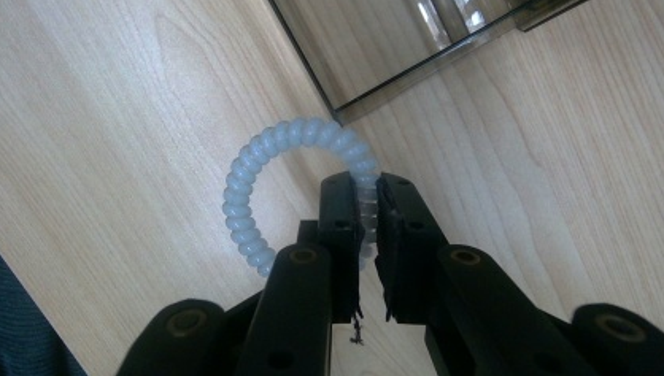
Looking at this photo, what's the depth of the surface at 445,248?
Maybe 74 mm.
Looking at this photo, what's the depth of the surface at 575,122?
Maybe 171 mm.
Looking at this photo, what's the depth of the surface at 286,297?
Maybe 61 mm.
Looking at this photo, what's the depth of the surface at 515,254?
Maybe 181 mm.
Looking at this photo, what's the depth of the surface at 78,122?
Maybe 158 mm.
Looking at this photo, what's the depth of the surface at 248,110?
Maybe 162 mm.
